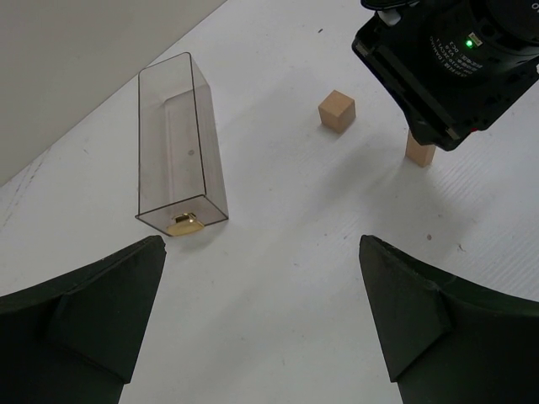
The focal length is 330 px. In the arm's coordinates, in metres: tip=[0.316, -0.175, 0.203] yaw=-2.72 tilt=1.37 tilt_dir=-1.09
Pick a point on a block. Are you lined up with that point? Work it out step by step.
Block: at (338, 108)
Going straight down, the gripper lands at: (323, 311)
Offset right in the image ≈ 0.039 m
Offset up in the image ≈ 0.208 m
Image right, in the arm's axes = (cos(yaw), sin(yaw)) = (cos(-2.72), sin(-2.72)) = (-0.912, -0.409)
Image up, in the arm's axes = (-sin(yaw), cos(yaw)) = (0.409, -0.912)
Move = offset right * image right + offset up * image up = 0.039 * (-0.912, -0.409) + 0.208 * (0.409, -0.912) = (0.050, -0.206) m
New position = tip + move = (0.316, -0.175) + (0.050, -0.206) = (0.366, -0.381) m
Length of the move = sqrt(0.050^2 + (-0.206)^2) = 0.212 m
Lined up (within 0.02 m)? 0.212 >= 0.02, so no
